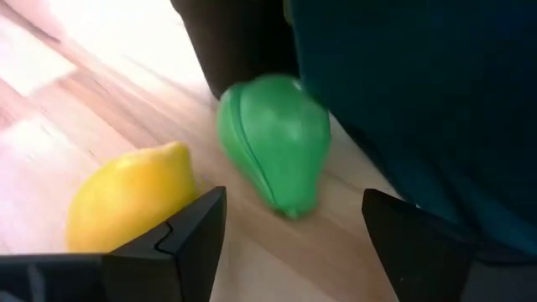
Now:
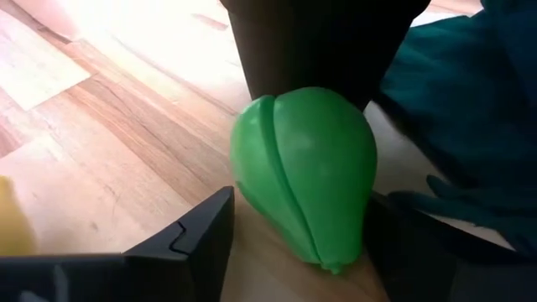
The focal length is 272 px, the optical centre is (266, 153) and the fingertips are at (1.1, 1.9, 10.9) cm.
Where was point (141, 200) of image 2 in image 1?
[116, 160]
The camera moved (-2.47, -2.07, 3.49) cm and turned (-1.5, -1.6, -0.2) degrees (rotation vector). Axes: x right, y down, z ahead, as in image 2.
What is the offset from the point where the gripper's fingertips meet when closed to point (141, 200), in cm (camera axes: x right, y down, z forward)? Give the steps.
Same point in image 1: (116, 160)
Lens distortion: small
With the camera's turn undone = (116, 160) rotated by (1.5, 1.6, 0.2) degrees = (126, 152)
Parallax in y = 152 − 200 = -48 px
Pixels from centre = 152 − 153 = -1 px
Depth = (focal length × move down − pixels from centre × move ahead) / parallax = (272 × (-2.07) − (-1) × 3.49) / (-48) = (-563.04 − (-3.49)) / (-48) = -559.55 / (-48) = 11.7 cm
Right of the camera = (x − centre x) × depth / focal length = (141 − 266) × 11.7 / 272 = -5.4 cm
Down from the camera = (y − centre y) × depth / focal length = (200 − 153) × 11.7 / 272 = 2.0 cm
Offset = (right, down, depth) − fingertips = (-5.4, 2.0, 11.7) − (1.1, 1.9, 10.9) = (-6.5, 0.1, 0.8) cm
Between the fingers? no
